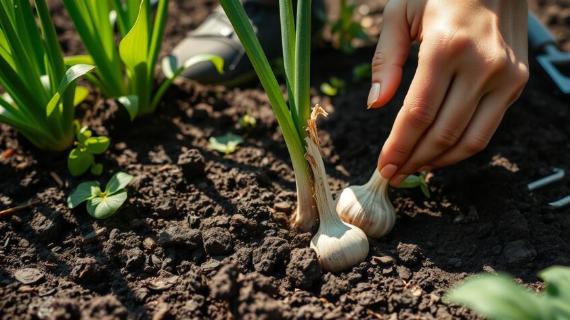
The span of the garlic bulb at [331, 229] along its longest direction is 126 millimetres.
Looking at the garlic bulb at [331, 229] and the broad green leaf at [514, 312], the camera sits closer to the broad green leaf.
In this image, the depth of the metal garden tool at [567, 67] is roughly 860 millimetres.
